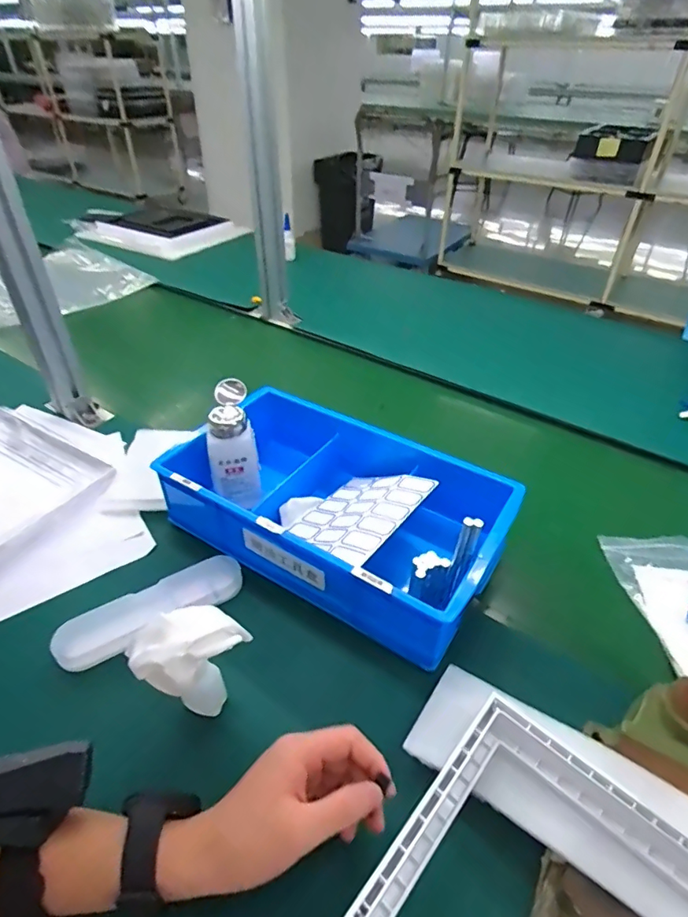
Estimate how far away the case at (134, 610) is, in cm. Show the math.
Opposite edges: (52, 657), (241, 567)
Actual span ≈ 20.6 cm
Span in pixels = √((241 − 52)² + (657 − 567)²) = 209 px
Focal length ≈ 510 px
Distance = focal length × actual span / span in pixels = 510 × 20.6 / 209 = 50.3 cm
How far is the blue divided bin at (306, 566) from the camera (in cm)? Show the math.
Opposite edges: (153, 463), (455, 637)
Actual span ≈ 38.9 cm
Span in pixels = √((455 − 153)² + (637 − 463)²) = 349 px
Distance = focal length × actual span / span in pixels = 510 × 38.9 / 349 = 56.8 cm
